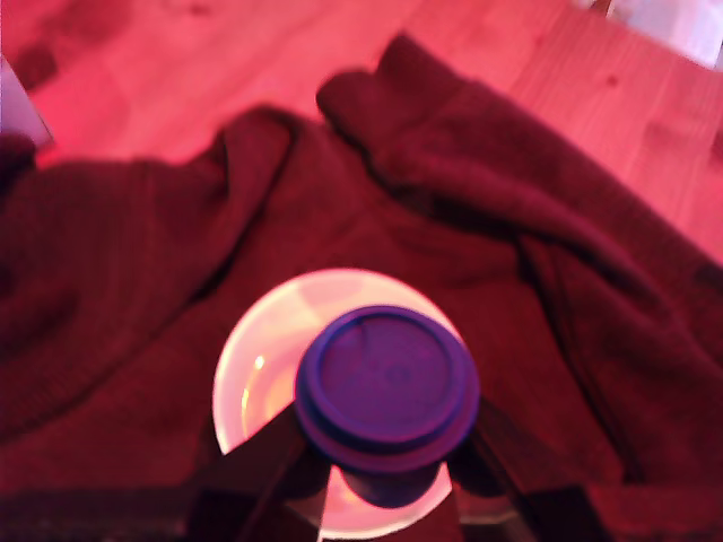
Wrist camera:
The true width of the dark blue capsule seen at 386,385 is 3.1 centimetres.
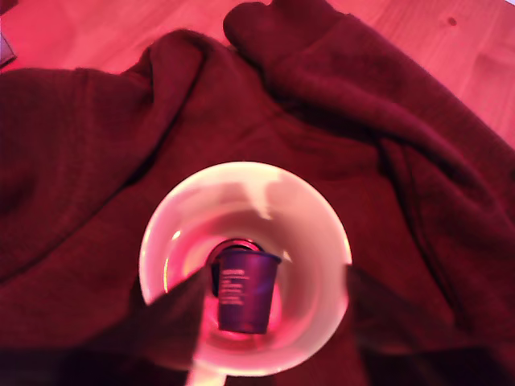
The true width of the dark blue tapered plastic capsule seen at 243,290 is 2.7 centimetres.
